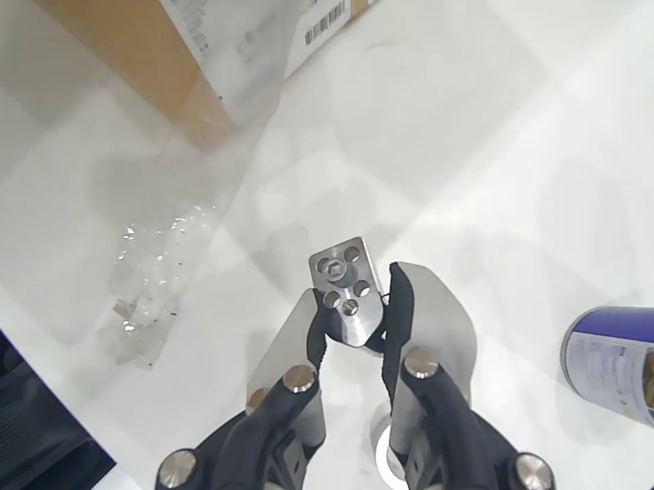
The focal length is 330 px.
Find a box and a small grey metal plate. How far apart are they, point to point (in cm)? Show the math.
Box: pixel (159, 12), depth ≈ 11.6 cm
Small grey metal plate: pixel (342, 272), depth ≈ 12.1 cm
Offset across the image ≈ 11.9 cm
Depth offset = 12.1 - 11.6 = 0.5 cm
Distance = √(offset across the image² + depth offset²) = √(11.9² + 0.5²) = 11.9 cm
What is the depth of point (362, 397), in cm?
20.8
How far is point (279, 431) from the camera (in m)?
0.078
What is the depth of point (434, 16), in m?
0.212
